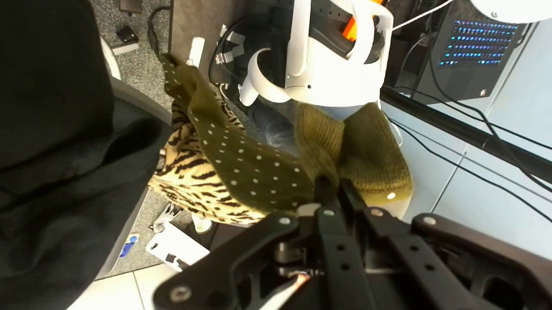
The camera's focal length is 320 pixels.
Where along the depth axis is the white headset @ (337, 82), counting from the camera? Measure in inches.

The white headset @ (337, 82) sits about 18 inches away.

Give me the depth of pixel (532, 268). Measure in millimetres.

About 95 millimetres.

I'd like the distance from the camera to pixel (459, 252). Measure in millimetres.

Estimated at 109 millimetres.

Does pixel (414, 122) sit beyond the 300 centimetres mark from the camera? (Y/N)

N

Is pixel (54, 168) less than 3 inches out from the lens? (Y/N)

N

